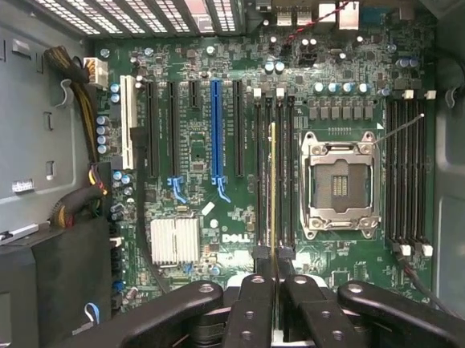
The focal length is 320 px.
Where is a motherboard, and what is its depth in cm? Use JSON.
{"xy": [293, 143], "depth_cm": 30.1}
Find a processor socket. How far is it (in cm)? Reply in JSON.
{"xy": [340, 189], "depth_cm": 30.1}
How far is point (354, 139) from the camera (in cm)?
30.1
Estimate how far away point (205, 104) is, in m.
0.301
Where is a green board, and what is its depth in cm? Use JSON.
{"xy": [340, 256], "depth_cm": 30.8}
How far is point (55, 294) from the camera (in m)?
0.208
